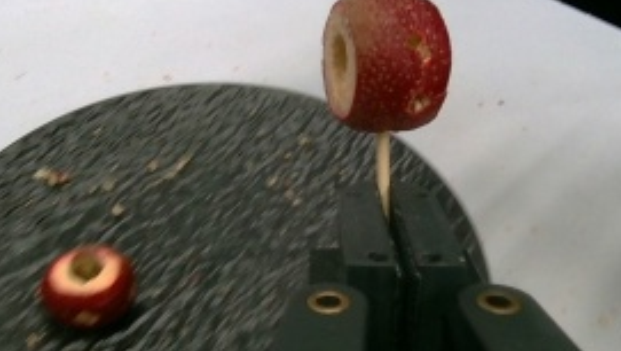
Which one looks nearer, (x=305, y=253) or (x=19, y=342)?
(x=19, y=342)

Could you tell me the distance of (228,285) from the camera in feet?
0.633

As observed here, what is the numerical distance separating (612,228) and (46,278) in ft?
0.839

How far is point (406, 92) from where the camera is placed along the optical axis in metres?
0.080

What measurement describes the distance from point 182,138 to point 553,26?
0.328 meters

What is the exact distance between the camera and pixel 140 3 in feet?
1.188

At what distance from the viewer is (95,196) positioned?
213mm

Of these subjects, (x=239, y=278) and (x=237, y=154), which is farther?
(x=237, y=154)

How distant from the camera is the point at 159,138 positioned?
9.46 inches

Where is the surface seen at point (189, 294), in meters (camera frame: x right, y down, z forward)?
(-0.046, 0.045, 0.188)

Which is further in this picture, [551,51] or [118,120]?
[551,51]

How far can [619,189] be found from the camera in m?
0.269

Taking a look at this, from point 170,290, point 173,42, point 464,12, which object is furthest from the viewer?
point 464,12

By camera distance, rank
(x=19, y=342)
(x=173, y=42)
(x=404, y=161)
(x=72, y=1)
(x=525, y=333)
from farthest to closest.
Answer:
(x=72, y=1)
(x=173, y=42)
(x=404, y=161)
(x=19, y=342)
(x=525, y=333)

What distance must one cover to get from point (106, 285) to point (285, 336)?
0.123 metres

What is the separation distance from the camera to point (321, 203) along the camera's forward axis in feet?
0.744

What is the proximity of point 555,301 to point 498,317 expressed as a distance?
0.171 m

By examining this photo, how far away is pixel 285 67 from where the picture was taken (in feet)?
1.058

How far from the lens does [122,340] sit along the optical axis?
0.171 meters

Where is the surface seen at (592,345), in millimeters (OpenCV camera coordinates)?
(117, 70, 197)

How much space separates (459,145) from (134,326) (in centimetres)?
19.6

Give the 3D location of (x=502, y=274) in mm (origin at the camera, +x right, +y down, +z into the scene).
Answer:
(87, 45, 220)
